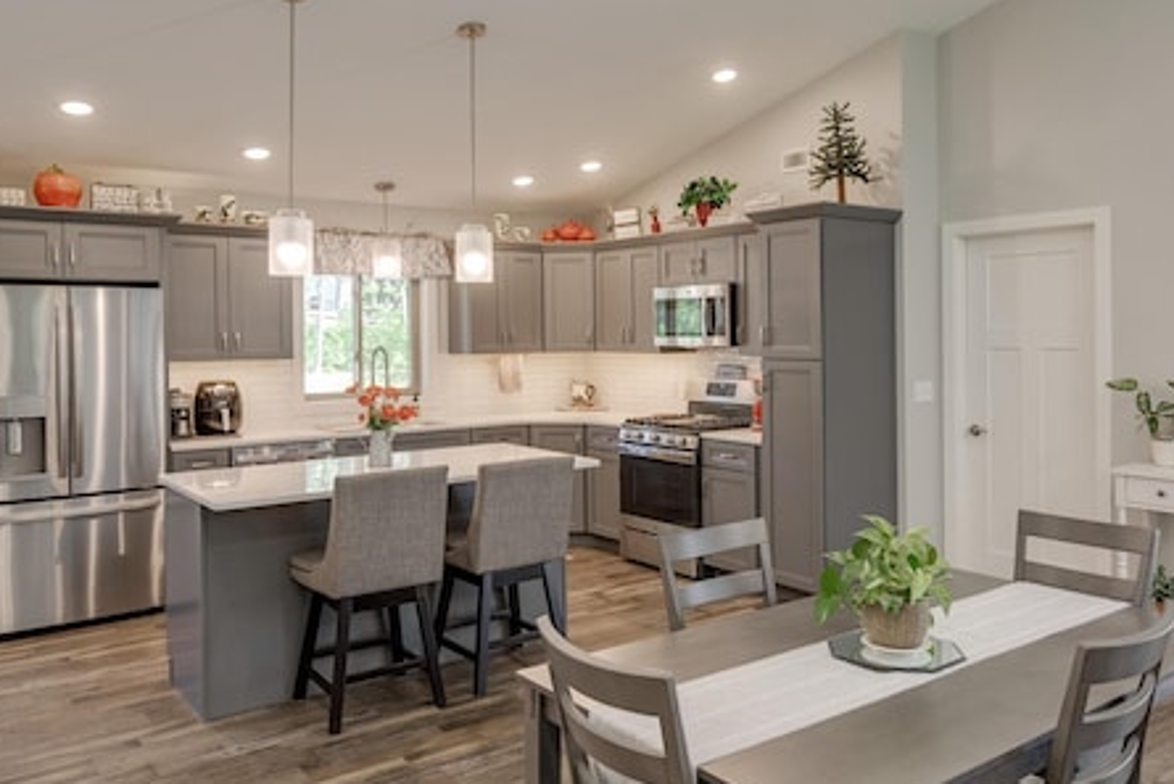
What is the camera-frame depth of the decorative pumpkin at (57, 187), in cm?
525.8
